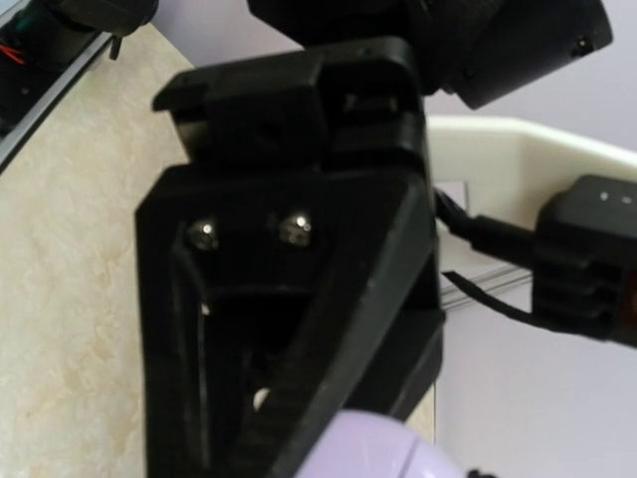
Any idea how far the spot at pixel x=125, y=47 is from the spot at pixel x=376, y=267 in centimeters? Just the number.
54
How far would I have to move to get from the spot at pixel x=413, y=254 to the spot at pixel x=506, y=149 in a straight line in centimeters? Just the number.
4
Verify: the spot at pixel x=217, y=80 has smaller depth from the camera than the spot at pixel x=351, y=284. Write 1 for yes and 0 for no.
0
Estimate how far from the lens the spot at pixel x=376, y=267 is. In centimeters, please. Just the number.
9
Is the spot at pixel x=413, y=254 more than 5 centimeters from where the picture was taken? Write 1 for yes and 0 for no.
1
